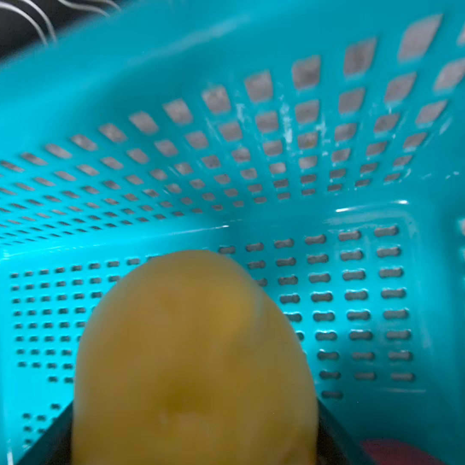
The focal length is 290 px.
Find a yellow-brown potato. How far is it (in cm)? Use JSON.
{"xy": [194, 368], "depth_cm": 6.4}
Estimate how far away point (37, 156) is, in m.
0.095
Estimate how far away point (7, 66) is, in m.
0.074
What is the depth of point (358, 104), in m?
0.075
